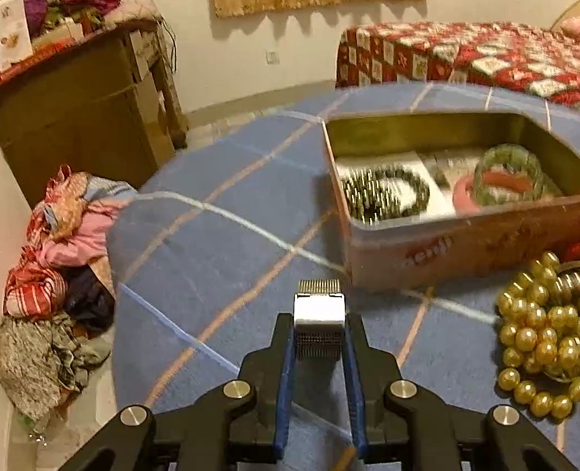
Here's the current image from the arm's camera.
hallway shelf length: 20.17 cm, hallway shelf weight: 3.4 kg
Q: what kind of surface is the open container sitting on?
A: a blue cloth with crossing lines
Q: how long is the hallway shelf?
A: 20.17 cm
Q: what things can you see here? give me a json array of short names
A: ["gripper", "small metallic object with thin prongs", "open container", "beaded loops", "gold beads", "blue cloth with lines", "pile of fabric", "red patterned cloth", "brown furniture"]
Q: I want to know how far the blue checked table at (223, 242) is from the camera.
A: 9.2in
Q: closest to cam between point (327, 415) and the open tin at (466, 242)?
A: Point (327, 415)
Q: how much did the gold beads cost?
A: can't tell from the photo
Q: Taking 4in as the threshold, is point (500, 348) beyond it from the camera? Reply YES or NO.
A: YES
